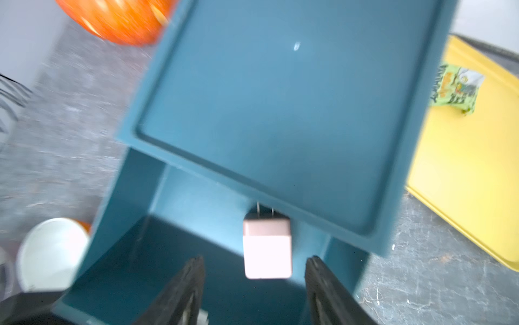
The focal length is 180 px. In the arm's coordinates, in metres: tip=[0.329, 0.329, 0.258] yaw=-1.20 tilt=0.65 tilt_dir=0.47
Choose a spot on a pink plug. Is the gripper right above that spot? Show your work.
Pink plug: at (267, 253)
Where the gripper would land: (259, 241)
Error right in the image ~ 0.006 m
Error up in the image ~ -0.009 m
Image right, in the arm's axes = (cos(yaw), sin(yaw)) = (cos(-1.20), sin(-1.20)) = (0.362, -0.932)
Image up, in the arm's axes = (-sin(yaw), cos(yaw)) = (0.932, 0.362)
Move = error right * image right + error up * image up = 0.006 * (0.362, -0.932) + (-0.009) * (0.932, 0.362) = (-0.006, -0.009) m
Goal = tip + move = (0.329, 0.329) + (-0.006, -0.009) = (0.323, 0.320) m
Distance to move = sqrt((-0.006)**2 + (-0.009)**2) = 0.011 m
Lined up (within 0.02 m)? 0.011 < 0.02, so yes
